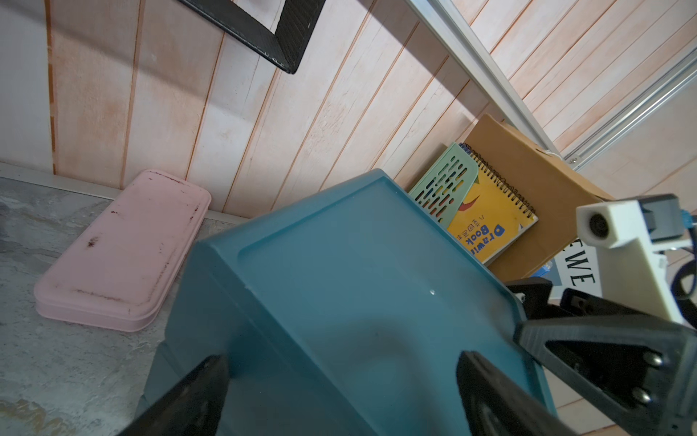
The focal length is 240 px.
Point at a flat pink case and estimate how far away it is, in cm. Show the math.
Location: (125, 249)
Edge pixels: (84, 324), (159, 171)
Size in pixels = √((159 - 84)² + (324 - 171)²) = 170 px
Physical size ≈ 19.2 cm
Distance = focal length × physical size / size in pixels = 240 × 19.2 / 170 = 27.1 cm
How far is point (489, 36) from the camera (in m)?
0.373
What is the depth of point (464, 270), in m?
0.199
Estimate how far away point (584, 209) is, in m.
0.197
